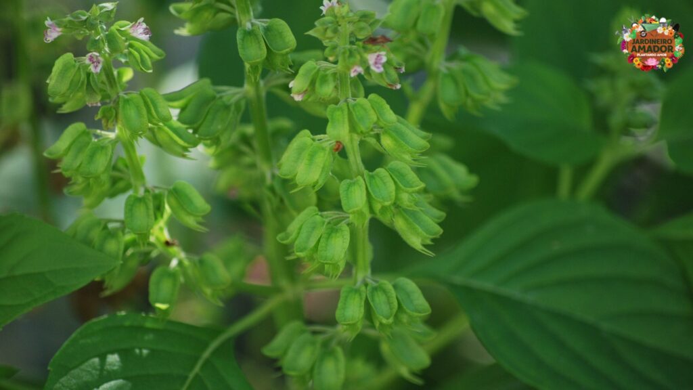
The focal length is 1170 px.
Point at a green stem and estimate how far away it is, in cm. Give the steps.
Location: (355, 168)
Edge pixels: (343, 25), (362, 279)
Size in pixels = √((362 − 343)² + (279 − 25)²) = 255 px
Real size ≈ 4.5 cm
Depth = focal length × real size / size in pixels = 1170 × 4.5 / 255 = 20.6 cm
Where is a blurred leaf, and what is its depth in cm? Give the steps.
Location: (546, 118)
Edge pixels: (513, 89), (593, 156)
Size in pixels = √((593 − 513)² + (156 − 89)²) = 104 px
Real size ≈ 2.7 cm
Depth = focal length × real size / size in pixels = 1170 × 2.7 / 104 = 30.4 cm
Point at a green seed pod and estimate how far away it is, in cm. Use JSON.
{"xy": [164, 288], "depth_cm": 22.5}
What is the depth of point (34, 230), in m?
0.221
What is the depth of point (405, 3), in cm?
23.3
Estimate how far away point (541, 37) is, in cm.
33.0
